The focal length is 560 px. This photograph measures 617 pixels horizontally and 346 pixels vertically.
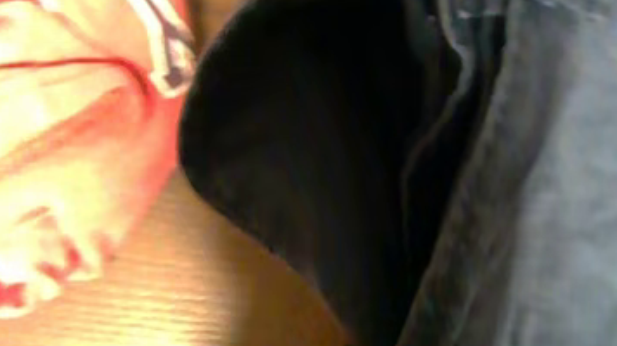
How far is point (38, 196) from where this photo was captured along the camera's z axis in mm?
184

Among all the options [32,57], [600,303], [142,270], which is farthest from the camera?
[600,303]

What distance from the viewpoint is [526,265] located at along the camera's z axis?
0.776 ft

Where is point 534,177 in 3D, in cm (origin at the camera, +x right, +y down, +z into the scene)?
(10.1, 0.2, 23.8)

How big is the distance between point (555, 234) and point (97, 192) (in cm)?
18.3

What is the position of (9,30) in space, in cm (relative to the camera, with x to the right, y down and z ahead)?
(-8.8, -4.3, 18.3)

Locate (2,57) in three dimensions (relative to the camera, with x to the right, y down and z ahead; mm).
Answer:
(-89, -35, 183)

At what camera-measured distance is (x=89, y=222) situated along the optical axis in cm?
19.2

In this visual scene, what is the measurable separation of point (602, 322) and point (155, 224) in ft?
0.639

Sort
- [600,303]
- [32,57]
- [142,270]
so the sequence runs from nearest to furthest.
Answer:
[32,57]
[142,270]
[600,303]

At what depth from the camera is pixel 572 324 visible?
236mm

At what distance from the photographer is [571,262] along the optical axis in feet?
0.784

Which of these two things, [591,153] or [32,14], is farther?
[591,153]

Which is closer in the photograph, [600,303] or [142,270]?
[142,270]

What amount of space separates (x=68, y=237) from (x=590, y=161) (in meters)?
0.211

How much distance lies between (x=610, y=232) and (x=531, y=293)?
5.0 centimetres

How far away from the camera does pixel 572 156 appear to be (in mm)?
241

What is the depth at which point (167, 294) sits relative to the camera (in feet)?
0.702

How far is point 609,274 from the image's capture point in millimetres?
241

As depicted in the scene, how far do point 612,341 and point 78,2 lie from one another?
251 mm

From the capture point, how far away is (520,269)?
9.30 inches

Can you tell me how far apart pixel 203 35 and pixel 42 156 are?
75 millimetres

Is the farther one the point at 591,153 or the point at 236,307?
the point at 591,153
